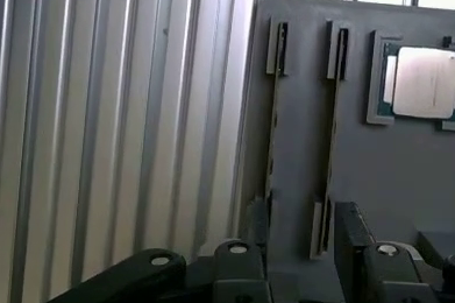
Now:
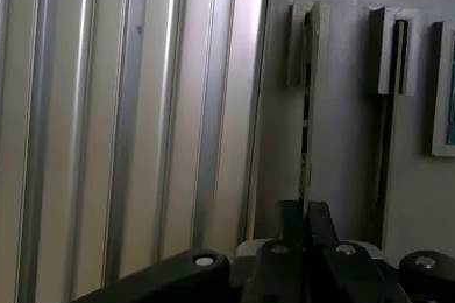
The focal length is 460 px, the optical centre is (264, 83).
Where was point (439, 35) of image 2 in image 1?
[373, 39]
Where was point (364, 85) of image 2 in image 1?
[321, 73]
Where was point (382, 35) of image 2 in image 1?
[330, 39]
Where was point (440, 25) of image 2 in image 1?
[374, 32]
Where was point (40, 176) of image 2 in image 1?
[94, 135]
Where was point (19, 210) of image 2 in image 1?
[80, 158]
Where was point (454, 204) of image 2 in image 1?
[385, 158]
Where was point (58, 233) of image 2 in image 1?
[107, 175]
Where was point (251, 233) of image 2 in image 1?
[242, 177]
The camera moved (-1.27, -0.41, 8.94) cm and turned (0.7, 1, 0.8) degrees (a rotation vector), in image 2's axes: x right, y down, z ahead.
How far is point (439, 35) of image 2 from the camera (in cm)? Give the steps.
In image 1: (373, 39)
Lens distortion: small
Corrected for the turn = (373, 39) rotated by (-0.7, -1, -0.8) degrees = (364, 43)
Parallax in x = 364 - 439 = -75 px
Pixels from centre = 364 - 264 = 100 px
Depth = (focal length × move right - pixels from centre × move ahead) / parallax = (460 × (-1.27) - 100 × 8.94) / (-75) = (-584.2 - 894) / (-75) = -1478.2 / (-75) = 19.7 cm
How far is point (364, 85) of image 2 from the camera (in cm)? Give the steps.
In image 1: (321, 73)
Lens distortion: small
Corrected for the turn = (321, 73) rotated by (-0.7, -1, -0.8) degrees = (313, 78)
Parallax in x = 313 - 364 = -51 px
Pixels from centre = 313 - 264 = 49 px
Depth = (focal length × move right - pixels from centre × move ahead) / parallax = (460 × (-1.27) - 49 × 8.94) / (-51) = (-584.2 - 438.06) / (-51) = -1022.26 / (-51) = 20.0 cm
